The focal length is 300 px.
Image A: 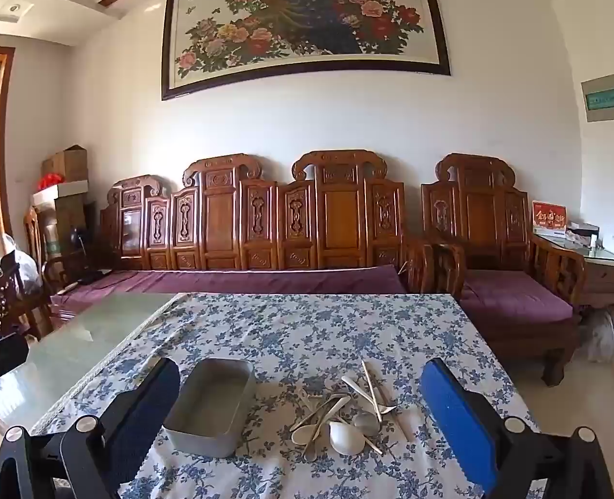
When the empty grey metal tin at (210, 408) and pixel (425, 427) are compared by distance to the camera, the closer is pixel (425, 427).
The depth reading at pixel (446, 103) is 1.46 m.
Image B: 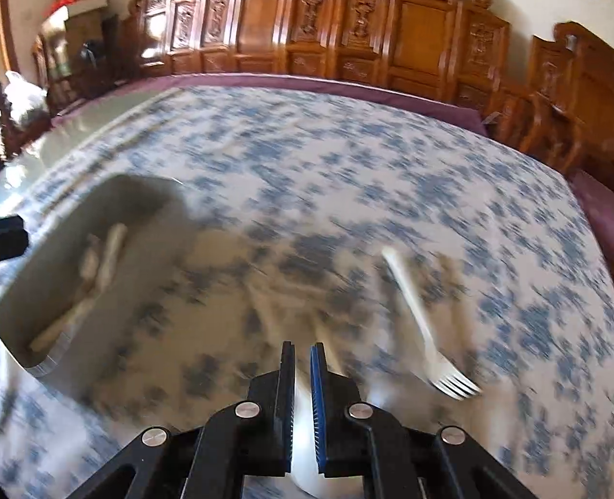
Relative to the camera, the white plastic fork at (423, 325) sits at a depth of 0.22 m.
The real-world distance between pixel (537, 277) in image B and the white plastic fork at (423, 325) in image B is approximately 0.17 m.
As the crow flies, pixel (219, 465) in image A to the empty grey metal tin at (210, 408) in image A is 0.14 m.
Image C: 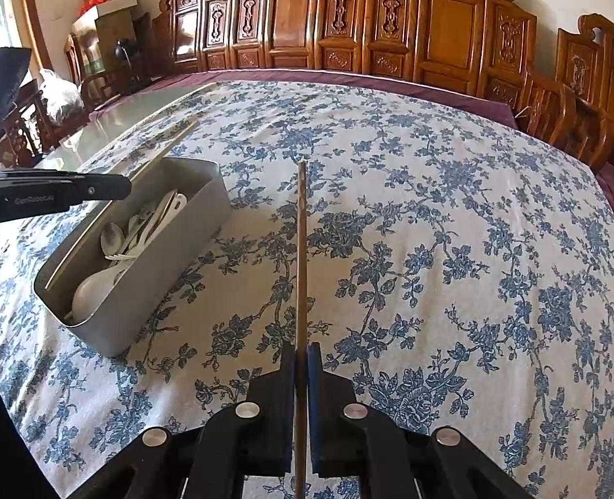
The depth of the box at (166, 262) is 0.23 m.
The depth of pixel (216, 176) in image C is 0.27 m.
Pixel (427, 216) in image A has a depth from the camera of 1.55 m.
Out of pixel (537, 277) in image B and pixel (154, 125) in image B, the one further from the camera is pixel (154, 125) in image B.
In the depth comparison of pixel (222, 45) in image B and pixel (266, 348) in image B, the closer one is pixel (266, 348) in image B.
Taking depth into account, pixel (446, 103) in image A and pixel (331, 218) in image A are 1.00 m apart.
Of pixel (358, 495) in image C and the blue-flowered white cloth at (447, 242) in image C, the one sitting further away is the blue-flowered white cloth at (447, 242) in image C.
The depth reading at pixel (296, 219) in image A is 1.66 m.
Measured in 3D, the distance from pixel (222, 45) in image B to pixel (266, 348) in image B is 1.52 m.
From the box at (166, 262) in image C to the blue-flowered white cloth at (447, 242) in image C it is 0.26 m.
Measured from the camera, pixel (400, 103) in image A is 1.52 m away.
